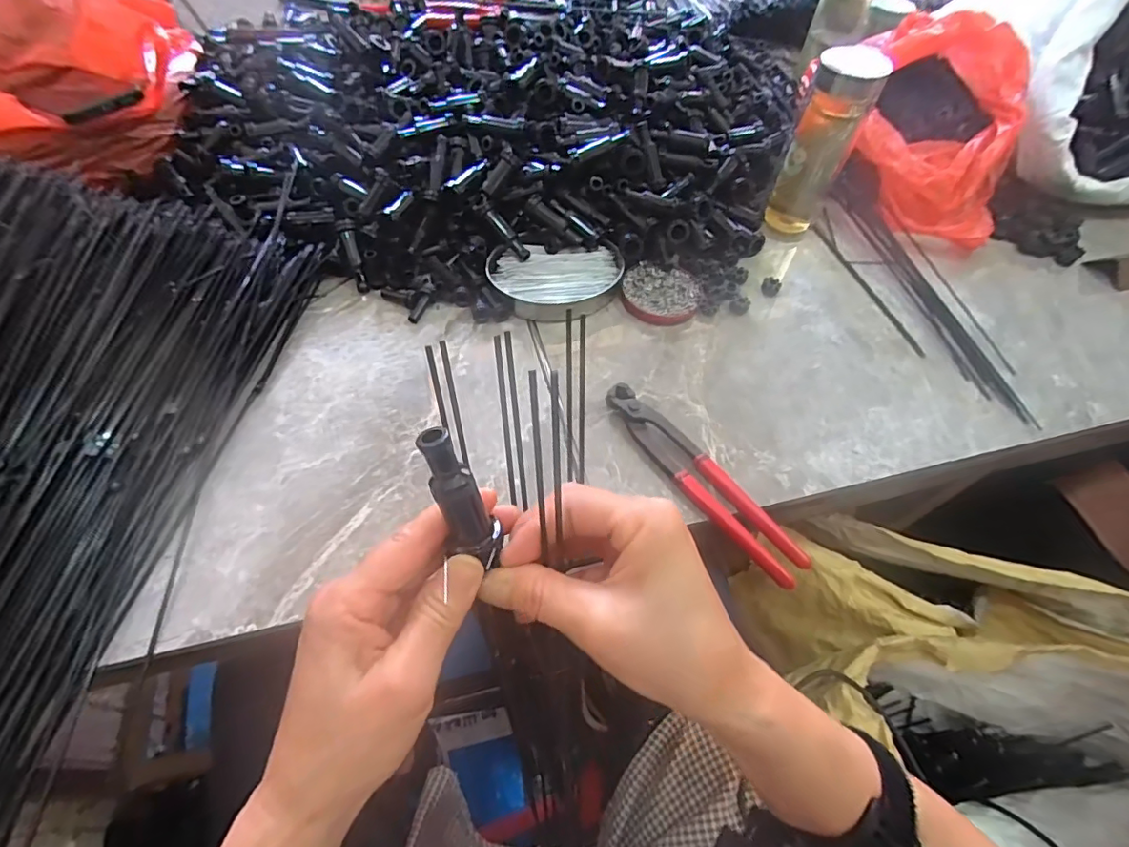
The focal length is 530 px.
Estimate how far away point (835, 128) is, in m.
0.528
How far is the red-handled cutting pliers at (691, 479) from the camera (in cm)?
42.0
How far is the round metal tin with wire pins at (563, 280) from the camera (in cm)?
53.5
